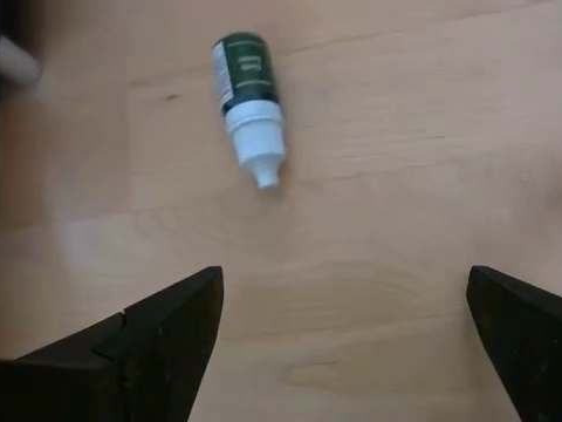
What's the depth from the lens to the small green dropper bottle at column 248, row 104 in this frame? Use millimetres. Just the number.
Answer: 117
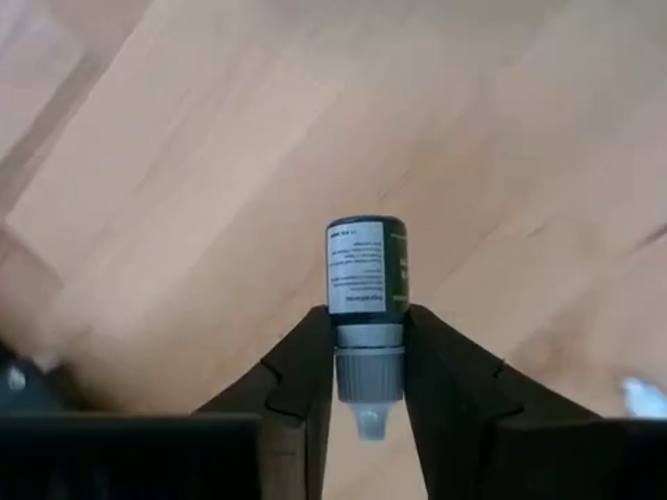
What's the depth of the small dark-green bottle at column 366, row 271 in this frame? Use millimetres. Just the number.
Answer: 94
